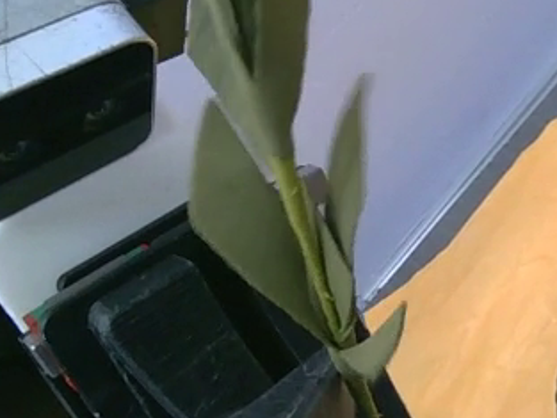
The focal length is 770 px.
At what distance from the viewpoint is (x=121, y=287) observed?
0.170m

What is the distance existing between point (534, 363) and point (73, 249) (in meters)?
0.457

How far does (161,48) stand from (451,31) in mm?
642

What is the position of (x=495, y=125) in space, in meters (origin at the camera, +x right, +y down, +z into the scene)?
(0.234, -0.093, 0.819)

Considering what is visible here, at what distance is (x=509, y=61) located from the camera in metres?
0.794

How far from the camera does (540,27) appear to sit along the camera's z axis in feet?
2.588

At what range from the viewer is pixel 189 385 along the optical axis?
6.52 inches

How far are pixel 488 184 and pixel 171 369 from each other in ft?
1.984

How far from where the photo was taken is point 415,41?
2.486 feet

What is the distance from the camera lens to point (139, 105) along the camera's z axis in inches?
6.69

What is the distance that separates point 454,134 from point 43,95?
699mm

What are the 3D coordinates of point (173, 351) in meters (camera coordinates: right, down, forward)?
(-0.021, 0.029, 0.165)

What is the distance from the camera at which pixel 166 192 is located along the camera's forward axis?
18.6cm

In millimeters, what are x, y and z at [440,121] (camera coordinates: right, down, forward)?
(169, -92, 799)

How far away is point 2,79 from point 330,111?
0.627 meters

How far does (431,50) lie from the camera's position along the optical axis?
766 mm

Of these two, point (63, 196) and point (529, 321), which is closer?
point (63, 196)

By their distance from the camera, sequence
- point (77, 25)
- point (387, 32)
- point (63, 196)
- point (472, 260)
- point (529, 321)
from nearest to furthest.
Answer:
1. point (77, 25)
2. point (63, 196)
3. point (529, 321)
4. point (472, 260)
5. point (387, 32)

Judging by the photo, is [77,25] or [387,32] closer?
[77,25]

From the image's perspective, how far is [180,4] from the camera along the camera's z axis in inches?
6.42

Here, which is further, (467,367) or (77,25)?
(467,367)

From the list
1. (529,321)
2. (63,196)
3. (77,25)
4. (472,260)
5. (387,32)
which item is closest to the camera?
(77,25)

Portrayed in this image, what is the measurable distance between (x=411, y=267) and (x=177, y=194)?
587mm
